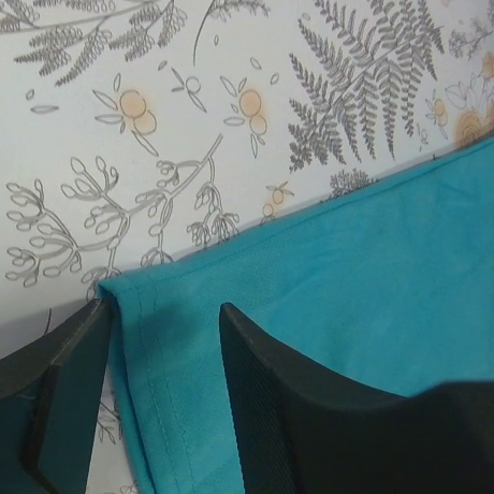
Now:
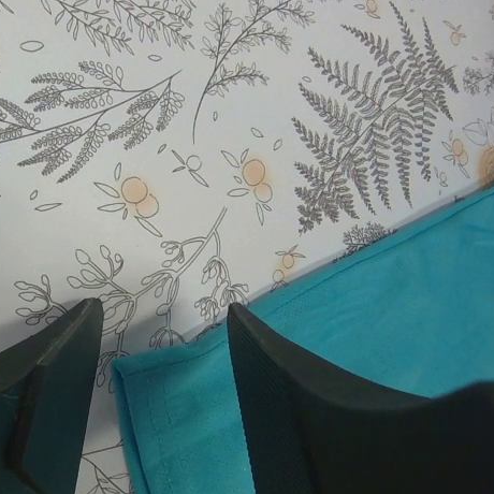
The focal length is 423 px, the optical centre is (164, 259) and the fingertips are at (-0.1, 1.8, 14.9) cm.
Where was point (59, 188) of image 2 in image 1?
[57, 91]
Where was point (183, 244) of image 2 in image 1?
[178, 166]
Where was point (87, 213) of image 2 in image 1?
[84, 121]
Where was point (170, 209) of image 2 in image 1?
[167, 129]
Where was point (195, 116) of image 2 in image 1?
[197, 37]
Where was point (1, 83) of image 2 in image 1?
out of view
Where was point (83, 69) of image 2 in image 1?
out of view
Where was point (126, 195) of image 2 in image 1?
[124, 109]
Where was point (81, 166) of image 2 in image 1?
[80, 72]
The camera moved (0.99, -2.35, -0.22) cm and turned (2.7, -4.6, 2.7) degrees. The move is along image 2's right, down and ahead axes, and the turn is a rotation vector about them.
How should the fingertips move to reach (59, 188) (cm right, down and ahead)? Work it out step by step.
In image 1: (57, 91)
Lens distortion: small
Corrected for the turn = (57, 91) rotated by (-2.7, 4.6, -2.7) degrees = (87, 121)
Shift in y = 121 - 188 = -67 px
Pixels from centre = 121 - 259 = -138 px
Depth = (focal length · move down - pixels from centre · move ahead) / shift = (423 · (-2.35) - (-138) · (-0.22)) / (-67) = (-994.05 - 30.36) / (-67) = -1024.41 / (-67) = 15.3 cm
Right of the camera = (x - centre x) · depth / focal length = (59 - 164) · 15.3 / 423 = -3.8 cm
Down from the camera = (y - centre y) · depth / focal length = (188 - 259) · 15.3 / 423 = -2.6 cm
From the fingertips = (right, down, depth) - fingertips = (-3.8, -2.6, 15.3) - (-0.1, 1.8, 14.9) = (-3.7, -4.4, 0.4) cm
Between the fingers? no
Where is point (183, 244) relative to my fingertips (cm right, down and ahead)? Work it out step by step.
In image 1: (178, 166)
Lens distortion: small
Corrected for the turn = (178, 166) rotated by (-2.7, 4.6, -2.7) degrees = (208, 185)
Shift in y = 185 - 244 = -59 px
Pixels from centre = 185 - 259 = -74 px
Depth = (focal length · move down - pixels from centre · move ahead) / shift = (423 · (-2.35) - (-74) · (-0.22)) / (-59) = (-994.05 - 16.28) / (-59) = -1010.33 / (-59) = 17.1 cm
Right of the camera = (x - centre x) · depth / focal length = (183 - 164) · 17.1 / 423 = 0.8 cm
Down from the camera = (y - centre y) · depth / focal length = (244 - 259) · 17.1 / 423 = -0.6 cm
From the fingertips = (right, down, depth) - fingertips = (0.8, -0.6, 17.1) - (-0.1, 1.8, 14.9) = (0.9, -2.4, 2.2) cm
Between the fingers? no
